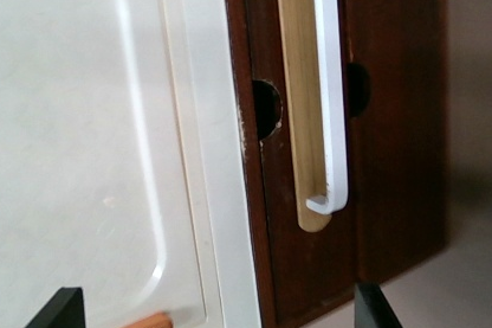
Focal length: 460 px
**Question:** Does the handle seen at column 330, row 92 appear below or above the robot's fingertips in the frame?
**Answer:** The handle seen at column 330, row 92 appears above the robot's fingertips in the frame.

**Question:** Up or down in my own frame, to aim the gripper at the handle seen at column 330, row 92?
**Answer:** Go up.

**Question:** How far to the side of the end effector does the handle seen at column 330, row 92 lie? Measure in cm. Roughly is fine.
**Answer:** It comes to 6 cm to the right.

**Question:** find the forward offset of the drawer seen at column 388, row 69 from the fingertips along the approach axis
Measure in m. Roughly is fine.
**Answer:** Around 0.21 m to go.

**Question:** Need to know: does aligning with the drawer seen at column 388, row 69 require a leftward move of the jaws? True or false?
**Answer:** false

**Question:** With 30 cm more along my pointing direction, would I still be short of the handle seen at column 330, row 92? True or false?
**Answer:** false

